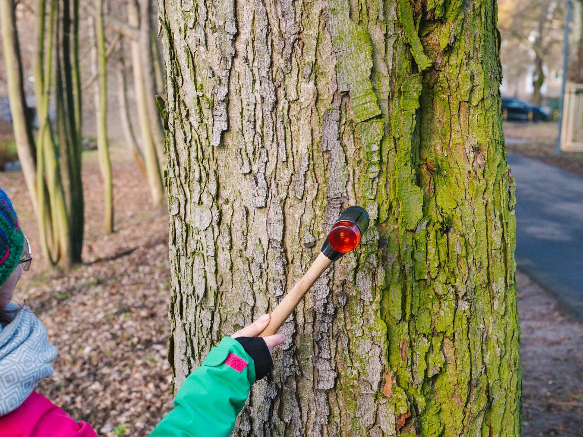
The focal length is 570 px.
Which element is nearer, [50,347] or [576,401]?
[50,347]

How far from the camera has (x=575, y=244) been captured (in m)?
8.39

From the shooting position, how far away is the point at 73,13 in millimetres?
8402

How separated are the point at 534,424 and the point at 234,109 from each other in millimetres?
3287

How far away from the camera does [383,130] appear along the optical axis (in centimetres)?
162

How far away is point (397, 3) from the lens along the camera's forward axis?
5.27ft

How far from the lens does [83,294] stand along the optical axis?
7477mm

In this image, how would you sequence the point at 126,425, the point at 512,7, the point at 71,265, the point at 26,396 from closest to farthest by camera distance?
the point at 26,396, the point at 126,425, the point at 71,265, the point at 512,7

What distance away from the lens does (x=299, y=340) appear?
171 centimetres

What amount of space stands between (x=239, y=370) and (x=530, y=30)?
4208cm

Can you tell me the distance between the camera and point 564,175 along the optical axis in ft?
49.2

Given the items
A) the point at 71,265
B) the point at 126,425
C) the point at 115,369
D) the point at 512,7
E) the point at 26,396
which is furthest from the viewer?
the point at 512,7

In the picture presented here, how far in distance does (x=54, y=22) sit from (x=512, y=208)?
7788 millimetres

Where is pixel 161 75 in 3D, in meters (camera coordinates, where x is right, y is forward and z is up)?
(-2.79, 12.15, 3.08)

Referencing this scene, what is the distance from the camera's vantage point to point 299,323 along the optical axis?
1.71 m

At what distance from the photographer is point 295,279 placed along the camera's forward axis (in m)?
1.69

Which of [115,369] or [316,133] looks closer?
[316,133]

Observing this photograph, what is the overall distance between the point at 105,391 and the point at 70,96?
18.2 ft

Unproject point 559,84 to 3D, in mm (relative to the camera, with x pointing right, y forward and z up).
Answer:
(17565, 37324, 8784)

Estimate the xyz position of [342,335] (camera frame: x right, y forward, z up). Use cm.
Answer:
(15, 168, -35)

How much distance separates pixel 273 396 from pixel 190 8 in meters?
1.21

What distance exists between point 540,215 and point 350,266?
990 centimetres

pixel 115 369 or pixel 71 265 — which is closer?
pixel 115 369
